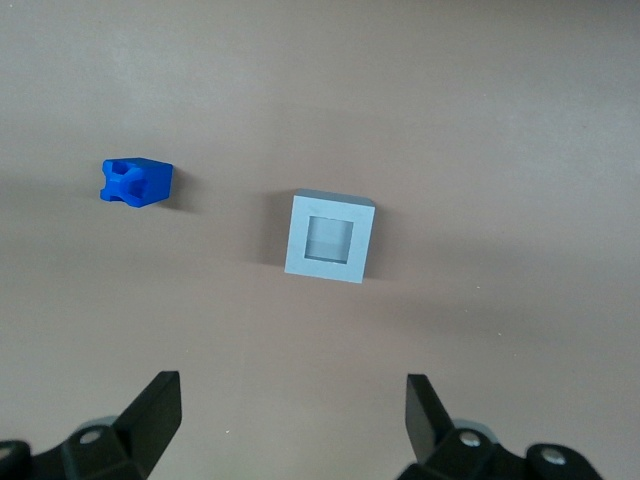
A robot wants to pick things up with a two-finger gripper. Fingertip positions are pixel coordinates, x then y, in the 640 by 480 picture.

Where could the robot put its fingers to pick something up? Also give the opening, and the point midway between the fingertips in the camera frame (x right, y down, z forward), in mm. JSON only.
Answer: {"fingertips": [[131, 144], [137, 221]], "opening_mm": 87, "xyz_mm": [-217, -65, 438]}

